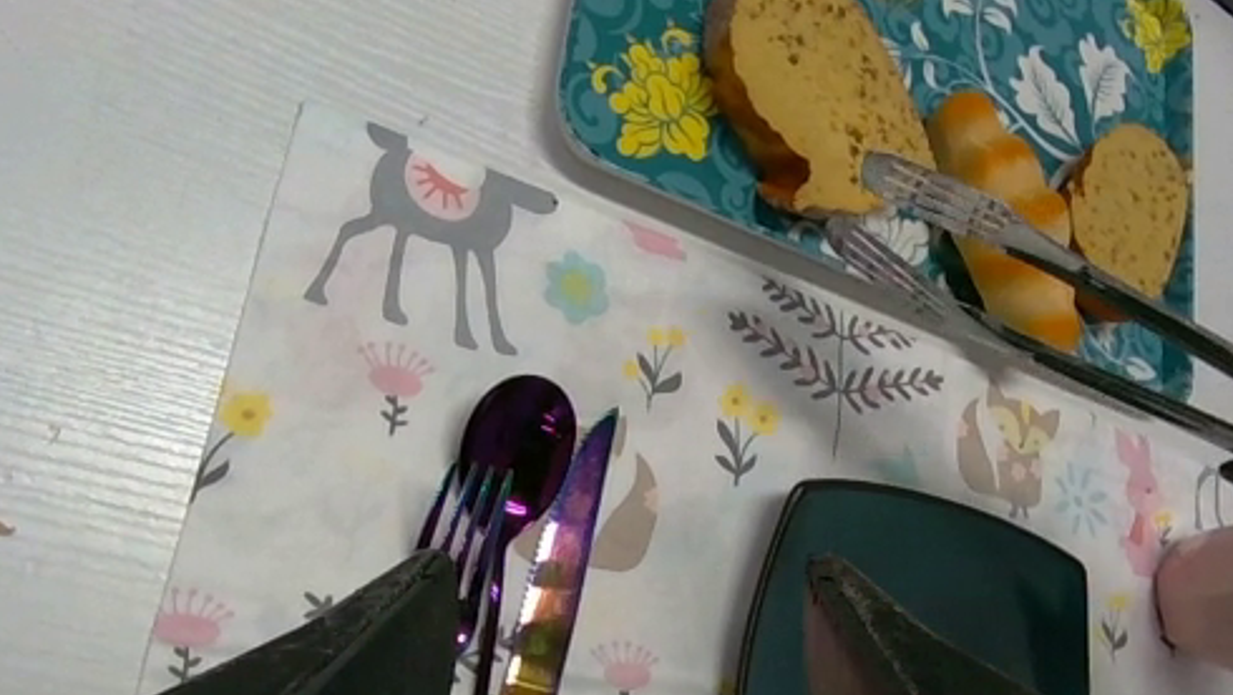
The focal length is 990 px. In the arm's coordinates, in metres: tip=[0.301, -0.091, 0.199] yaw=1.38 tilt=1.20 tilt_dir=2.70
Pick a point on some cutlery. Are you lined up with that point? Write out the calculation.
Cutlery: at (544, 630)
Going straight down, the gripper lands at: (328, 642)
Offset right in the picture ≈ 0.070 m
Offset up in the picture ≈ 0.006 m
Picture right, in the arm's axes = (cos(yaw), sin(yaw)) = (cos(1.38), sin(1.38)) = (0.190, 0.982)
Picture up, in the arm's axes = (-sin(yaw), cos(yaw)) = (-0.982, 0.190)
Move = offset right × picture right + offset up × picture up = 0.070 × (0.190, 0.982) + 0.006 × (-0.982, 0.190) = (0.007, 0.070) m
New position = tip + move = (0.301, -0.091) + (0.007, 0.070) = (0.308, -0.021) m
Distance to move = √(0.007² + 0.070²) = 0.070 m
Lined up (within 0.02 m)? 0.070 ≥ 0.02, so no
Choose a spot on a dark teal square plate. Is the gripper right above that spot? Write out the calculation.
Dark teal square plate: at (987, 582)
Going straight down, the gripper lands at: (328, 642)
Offset right in the picture ≈ 0.261 m
Offset up in the picture ≈ 0.031 m
Picture right, in the arm's axes = (cos(yaw), sin(yaw)) = (cos(1.38), sin(1.38)) = (0.190, 0.982)
Picture up, in the arm's axes = (-sin(yaw), cos(yaw)) = (-0.982, 0.190)
Move = offset right × picture right + offset up × picture up = 0.261 × (0.190, 0.982) + 0.031 × (-0.982, 0.190) = (0.019, 0.262) m
New position = tip + move = (0.301, -0.091) + (0.019, 0.262) = (0.320, 0.171) m
Distance to move = √(0.019² + 0.262²) = 0.263 m
Lined up (within 0.02 m)? 0.263 ≥ 0.02, so no
